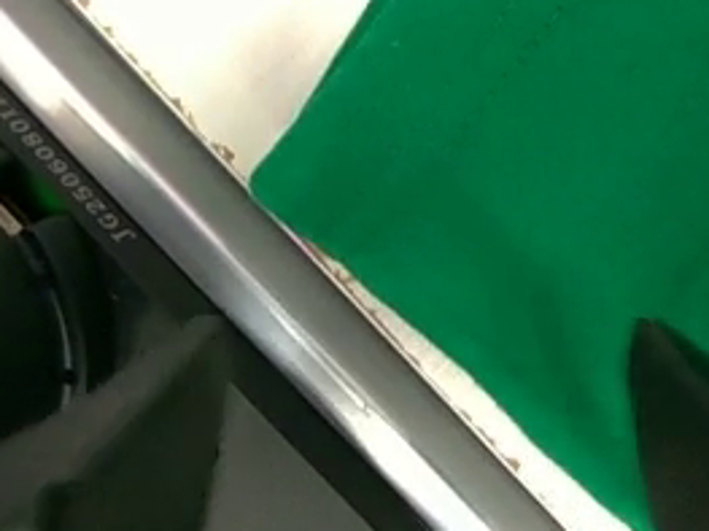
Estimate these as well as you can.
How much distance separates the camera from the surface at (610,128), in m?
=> 0.145
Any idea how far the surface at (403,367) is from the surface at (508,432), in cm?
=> 2.0
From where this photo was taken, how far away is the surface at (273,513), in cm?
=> 18.8
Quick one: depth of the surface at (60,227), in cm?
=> 18.2
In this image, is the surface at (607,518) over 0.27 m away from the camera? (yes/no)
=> no
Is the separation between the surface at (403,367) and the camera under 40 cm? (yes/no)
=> yes
